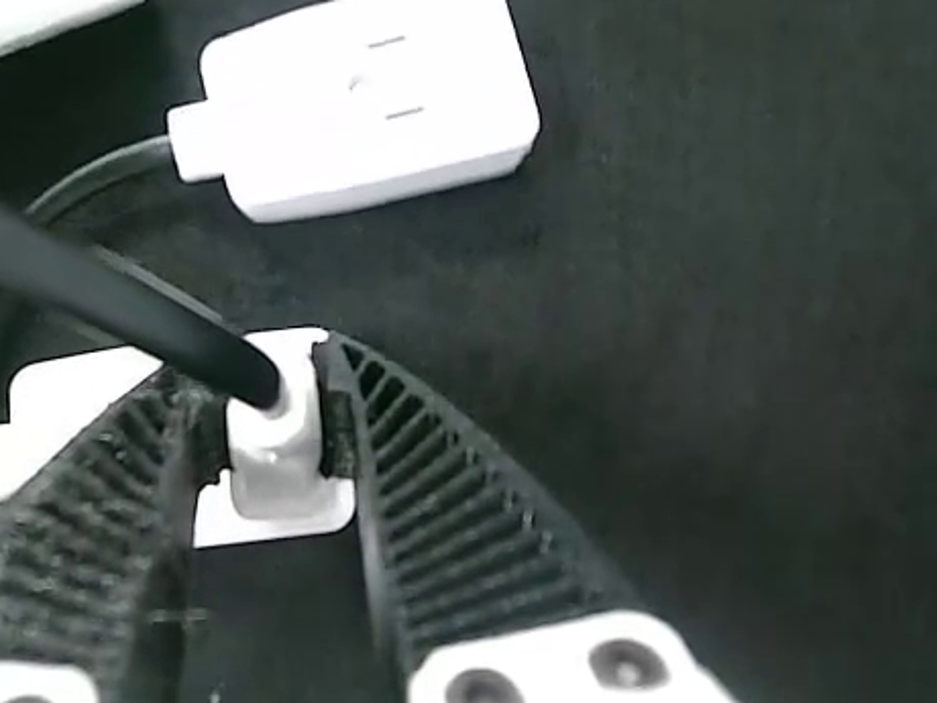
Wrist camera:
- the white outlet socket estimated length: 5.6 cm
- the white outlet socket physical width: 3.2 cm
- the white two-prong plug/the white outlet socket closer to camera: The white two-prong plug
